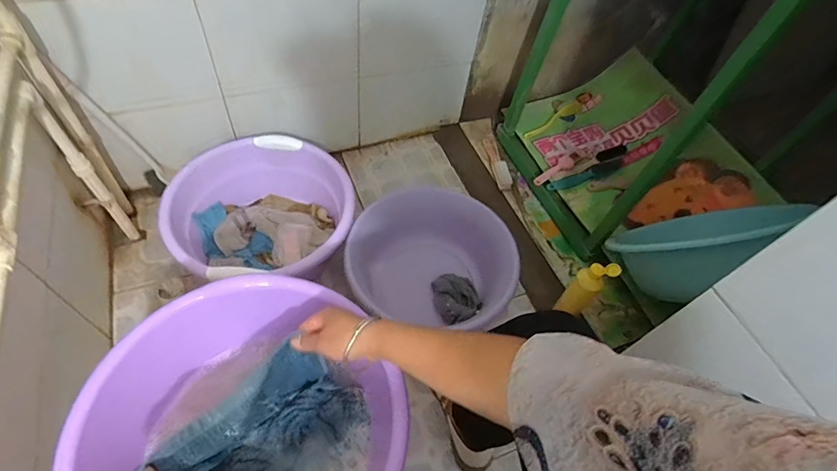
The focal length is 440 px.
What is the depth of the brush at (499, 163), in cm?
123.8
